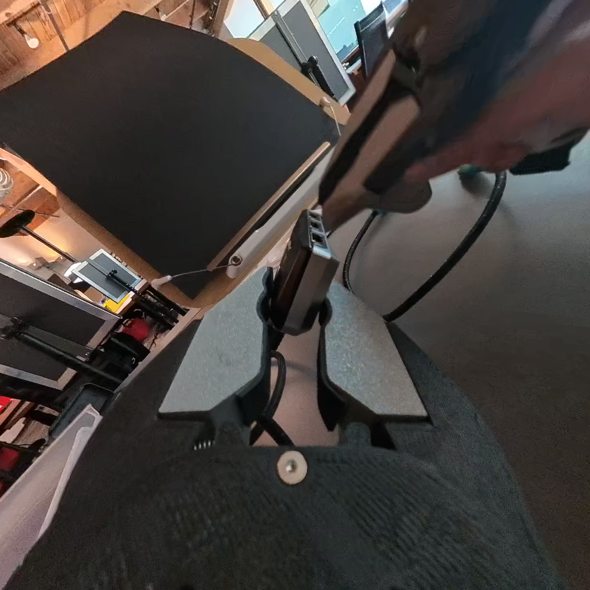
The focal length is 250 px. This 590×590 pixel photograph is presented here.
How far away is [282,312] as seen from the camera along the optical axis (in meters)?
0.10

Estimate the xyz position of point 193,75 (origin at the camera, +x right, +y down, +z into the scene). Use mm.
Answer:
(-134, -290, 327)

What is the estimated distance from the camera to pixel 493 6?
8.3 cm

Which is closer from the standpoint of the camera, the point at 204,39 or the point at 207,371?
the point at 207,371

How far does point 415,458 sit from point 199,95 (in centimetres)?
42.0

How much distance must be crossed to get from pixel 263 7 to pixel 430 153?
6.78m

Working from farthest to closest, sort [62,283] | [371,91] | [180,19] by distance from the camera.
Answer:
[180,19] → [62,283] → [371,91]

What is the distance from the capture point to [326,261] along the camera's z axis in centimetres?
9.5

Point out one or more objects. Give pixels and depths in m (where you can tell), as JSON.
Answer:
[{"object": "cable", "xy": [463, 249]}, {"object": "grey switch", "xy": [306, 271], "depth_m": 0.096}]

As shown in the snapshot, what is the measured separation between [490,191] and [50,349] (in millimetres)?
846

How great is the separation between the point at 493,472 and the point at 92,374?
31.49 inches

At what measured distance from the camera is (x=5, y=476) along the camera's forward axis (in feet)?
5.17

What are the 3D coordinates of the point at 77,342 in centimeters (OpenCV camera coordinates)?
(-54.3, 11.9, 61.9)

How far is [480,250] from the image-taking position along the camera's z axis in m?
0.20

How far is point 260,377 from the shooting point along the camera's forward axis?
72 millimetres

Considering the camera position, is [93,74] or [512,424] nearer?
[512,424]

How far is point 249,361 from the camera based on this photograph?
0.08m

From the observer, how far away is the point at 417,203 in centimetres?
16.7
